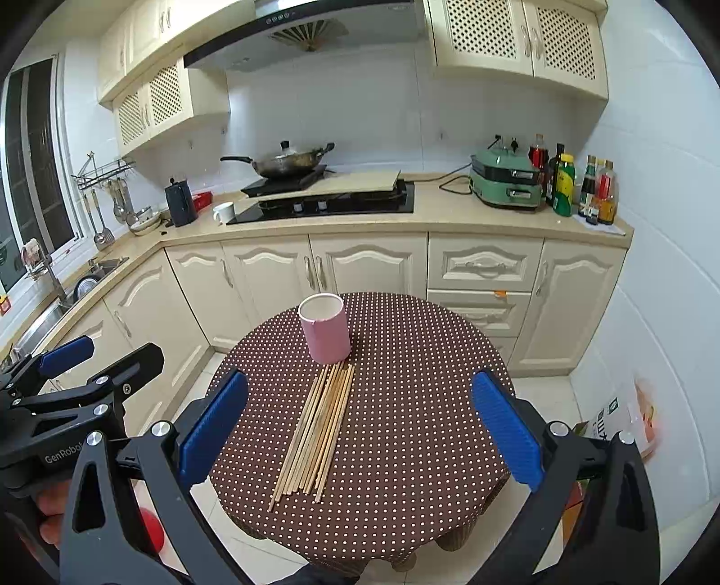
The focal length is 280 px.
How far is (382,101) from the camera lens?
1069mm

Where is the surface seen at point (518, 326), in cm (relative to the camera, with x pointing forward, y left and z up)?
(97.2, -63.5, -13.4)

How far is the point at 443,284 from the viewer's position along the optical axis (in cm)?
93.5

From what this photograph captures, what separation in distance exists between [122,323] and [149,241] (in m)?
0.468

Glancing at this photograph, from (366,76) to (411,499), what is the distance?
4.815 feet

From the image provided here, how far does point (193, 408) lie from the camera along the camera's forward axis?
0.265 ft

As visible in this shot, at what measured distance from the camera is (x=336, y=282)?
3.348ft

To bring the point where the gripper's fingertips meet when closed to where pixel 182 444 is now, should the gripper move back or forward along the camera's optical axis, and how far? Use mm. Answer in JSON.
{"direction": "back", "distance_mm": 65}

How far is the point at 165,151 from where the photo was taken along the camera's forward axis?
53.91 inches

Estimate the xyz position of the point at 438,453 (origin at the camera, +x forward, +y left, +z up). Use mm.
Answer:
(334, -113, -227)

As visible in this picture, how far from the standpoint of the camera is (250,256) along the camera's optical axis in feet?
3.372

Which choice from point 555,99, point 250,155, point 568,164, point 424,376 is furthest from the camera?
point 250,155

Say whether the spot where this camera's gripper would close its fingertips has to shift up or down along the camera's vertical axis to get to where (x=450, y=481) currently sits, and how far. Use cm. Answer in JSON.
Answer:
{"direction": "down", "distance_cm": 21.5}

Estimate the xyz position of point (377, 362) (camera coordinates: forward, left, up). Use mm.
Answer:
(498, -33, -126)

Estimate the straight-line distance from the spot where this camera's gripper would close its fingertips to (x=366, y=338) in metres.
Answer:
0.428

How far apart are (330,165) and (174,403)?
149.4 cm

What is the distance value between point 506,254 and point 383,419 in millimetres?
692

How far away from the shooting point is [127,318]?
35.00 inches

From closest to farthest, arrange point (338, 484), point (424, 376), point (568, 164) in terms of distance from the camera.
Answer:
point (338, 484)
point (424, 376)
point (568, 164)

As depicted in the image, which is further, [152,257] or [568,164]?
[152,257]

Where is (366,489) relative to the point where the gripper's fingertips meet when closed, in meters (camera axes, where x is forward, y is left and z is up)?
(0.172, -0.008, -0.224)

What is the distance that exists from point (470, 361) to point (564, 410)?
0.983 metres

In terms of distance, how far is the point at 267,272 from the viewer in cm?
106.0

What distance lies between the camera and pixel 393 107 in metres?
1.079

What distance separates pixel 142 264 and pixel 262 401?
40.35 inches

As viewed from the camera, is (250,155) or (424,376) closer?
(424,376)

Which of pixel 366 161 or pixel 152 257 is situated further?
pixel 366 161
